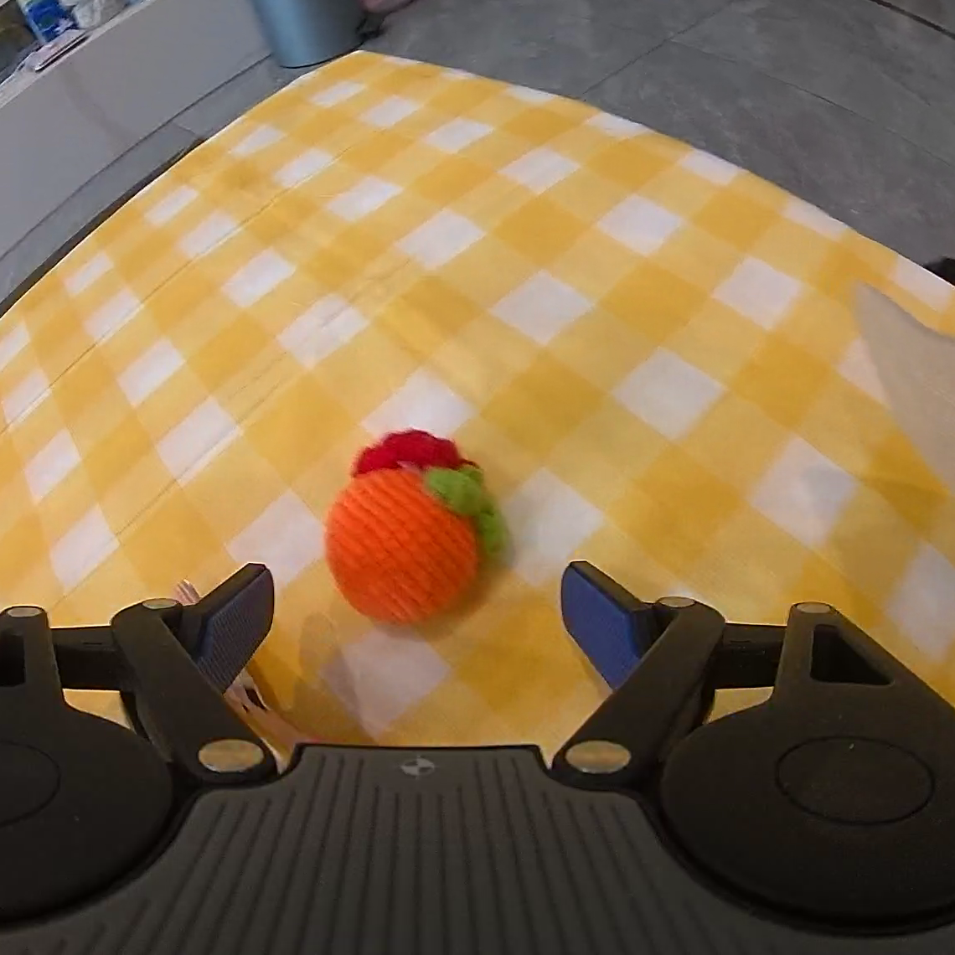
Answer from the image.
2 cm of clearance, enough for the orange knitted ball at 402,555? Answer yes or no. no
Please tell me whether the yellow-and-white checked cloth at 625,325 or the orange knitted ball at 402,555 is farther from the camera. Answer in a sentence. The yellow-and-white checked cloth is farther.
